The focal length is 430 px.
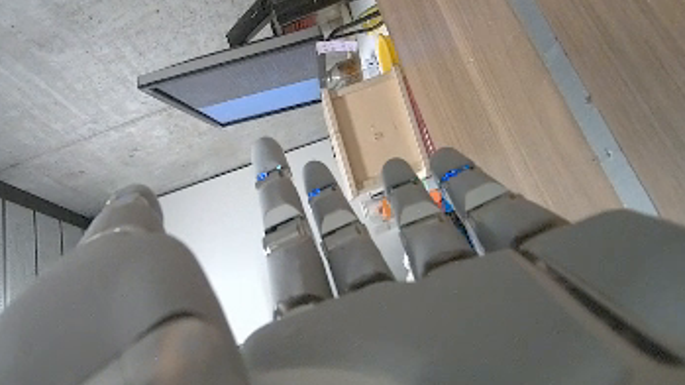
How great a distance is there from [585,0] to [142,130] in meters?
1.850

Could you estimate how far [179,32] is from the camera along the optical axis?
135.9 centimetres

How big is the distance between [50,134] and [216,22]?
0.845 m

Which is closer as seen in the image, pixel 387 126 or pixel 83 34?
pixel 387 126

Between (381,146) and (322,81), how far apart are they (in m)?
0.587

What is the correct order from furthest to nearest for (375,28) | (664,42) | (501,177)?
(375,28), (501,177), (664,42)

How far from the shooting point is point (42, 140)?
1581mm

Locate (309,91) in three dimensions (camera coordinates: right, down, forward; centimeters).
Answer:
(-10.3, -26.8, 124.9)

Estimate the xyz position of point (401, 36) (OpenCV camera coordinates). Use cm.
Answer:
(6.3, -16.6, 52.0)

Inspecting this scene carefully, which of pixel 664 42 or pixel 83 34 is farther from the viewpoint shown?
pixel 83 34

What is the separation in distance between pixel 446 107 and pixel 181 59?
4.233 feet

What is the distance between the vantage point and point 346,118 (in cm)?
61.6

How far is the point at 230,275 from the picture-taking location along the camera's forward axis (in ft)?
7.428

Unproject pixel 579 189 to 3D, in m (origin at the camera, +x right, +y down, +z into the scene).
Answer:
(0.126, -0.002, 0.271)

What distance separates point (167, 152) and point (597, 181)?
2.030 metres

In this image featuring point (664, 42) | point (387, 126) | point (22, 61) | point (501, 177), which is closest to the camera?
point (664, 42)

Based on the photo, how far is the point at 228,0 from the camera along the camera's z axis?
1319mm

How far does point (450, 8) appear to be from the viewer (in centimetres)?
36.0

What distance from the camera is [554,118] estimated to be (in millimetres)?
273

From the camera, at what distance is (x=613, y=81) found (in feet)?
0.714

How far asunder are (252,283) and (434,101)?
6.364 ft

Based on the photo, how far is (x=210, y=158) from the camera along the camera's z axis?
2234mm

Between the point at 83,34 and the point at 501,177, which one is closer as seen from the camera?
the point at 501,177
